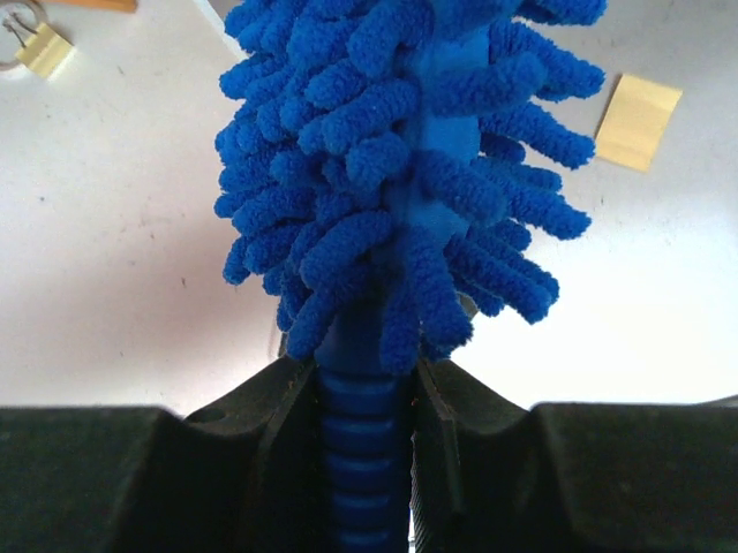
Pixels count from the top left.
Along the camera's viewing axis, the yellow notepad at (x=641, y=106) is 395 millimeters out.
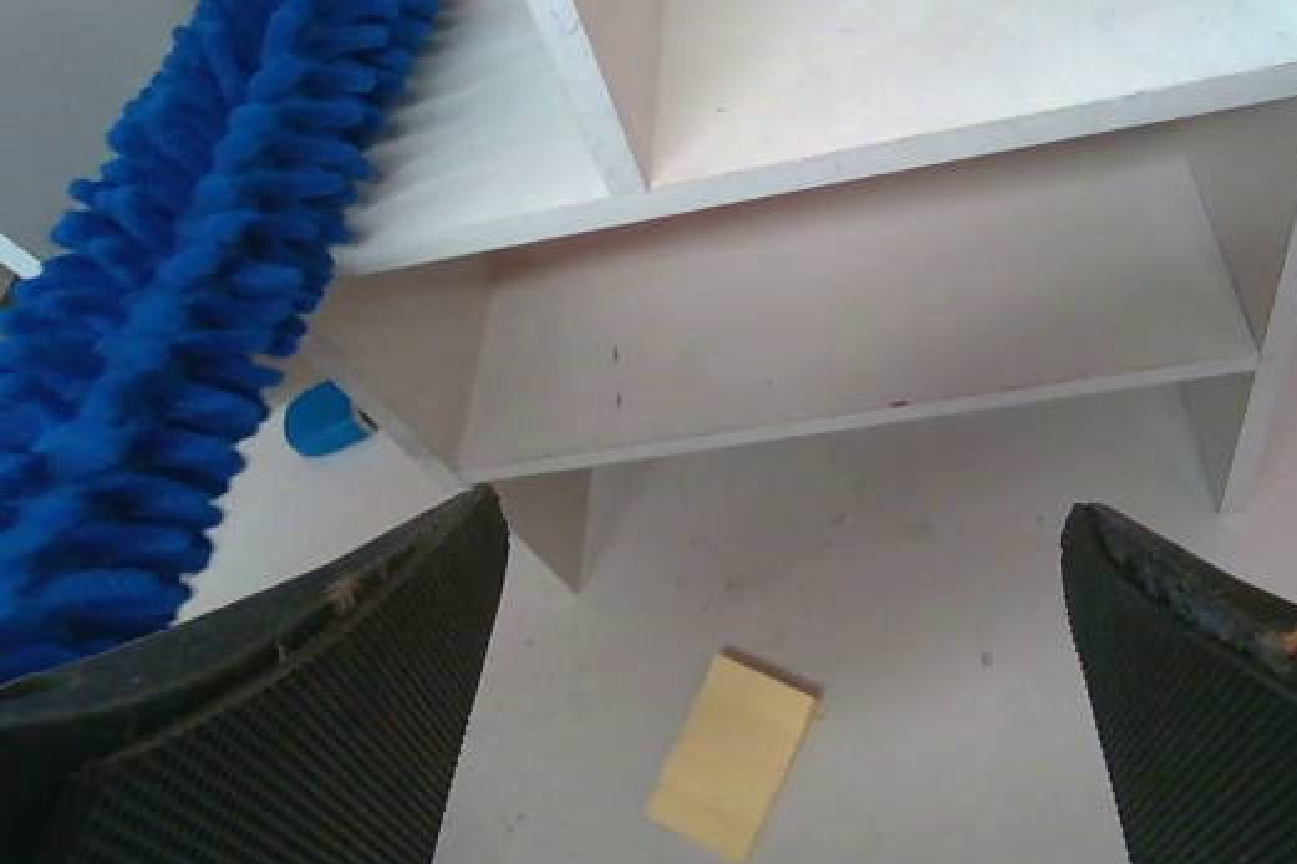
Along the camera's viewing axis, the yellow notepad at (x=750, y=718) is 434 millimeters out.
